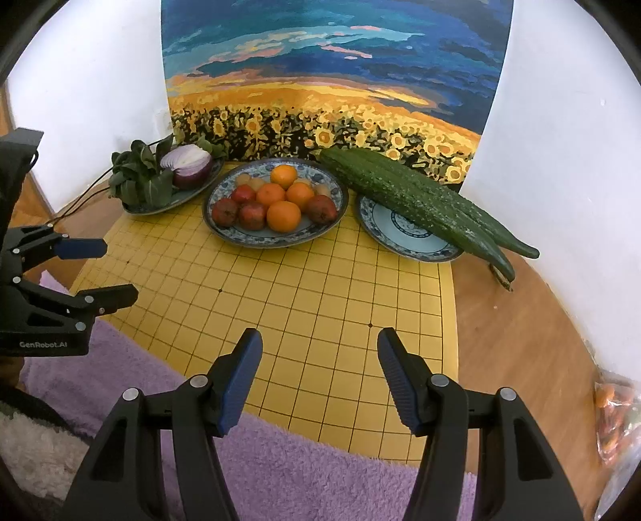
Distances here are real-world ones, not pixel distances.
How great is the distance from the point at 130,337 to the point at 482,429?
27.0 centimetres

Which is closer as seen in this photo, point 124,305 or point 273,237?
point 124,305

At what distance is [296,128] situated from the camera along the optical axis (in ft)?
1.015

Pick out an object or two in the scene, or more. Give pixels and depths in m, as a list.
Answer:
- fruit plate [218, 229]: 0.246 m

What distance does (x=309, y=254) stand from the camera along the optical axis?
250 millimetres

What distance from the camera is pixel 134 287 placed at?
0.146m

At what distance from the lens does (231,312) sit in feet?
0.678

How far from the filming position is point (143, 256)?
0.780 ft

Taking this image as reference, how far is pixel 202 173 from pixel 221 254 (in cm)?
12.5

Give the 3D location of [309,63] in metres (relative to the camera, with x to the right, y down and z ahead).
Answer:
(-0.015, -0.258, 0.231)

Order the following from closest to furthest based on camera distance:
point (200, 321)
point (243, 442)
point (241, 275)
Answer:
point (243, 442) < point (200, 321) < point (241, 275)

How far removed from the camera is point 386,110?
10.38 inches

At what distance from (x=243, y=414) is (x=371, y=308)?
5.56 inches

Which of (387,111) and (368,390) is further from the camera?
(387,111)

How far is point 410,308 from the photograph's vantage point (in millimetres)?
218

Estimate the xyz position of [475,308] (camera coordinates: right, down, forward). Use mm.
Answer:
(167, 43, 226)

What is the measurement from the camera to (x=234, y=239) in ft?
0.784

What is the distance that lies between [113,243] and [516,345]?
1.691 feet
